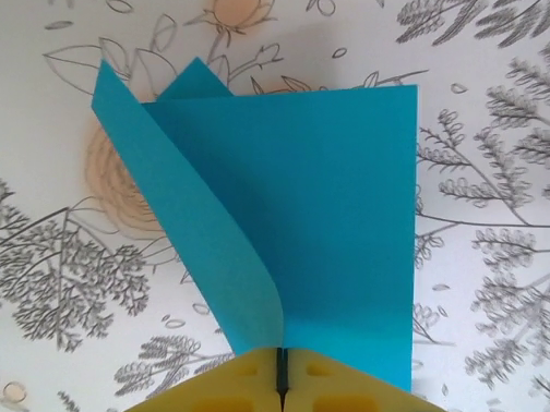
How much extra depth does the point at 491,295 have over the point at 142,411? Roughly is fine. Close to 7 centimetres.
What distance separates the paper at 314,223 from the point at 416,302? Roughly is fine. Around 5 centimetres.
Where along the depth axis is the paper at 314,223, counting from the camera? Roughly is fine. Around 12 centimetres.
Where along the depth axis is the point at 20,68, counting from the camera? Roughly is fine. About 13 centimetres from the camera.
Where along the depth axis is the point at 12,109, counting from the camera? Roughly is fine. About 13 centimetres from the camera.
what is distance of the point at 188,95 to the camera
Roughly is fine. It's roughly 13 centimetres from the lens.
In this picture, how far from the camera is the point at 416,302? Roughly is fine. Somewhere near 13 centimetres.
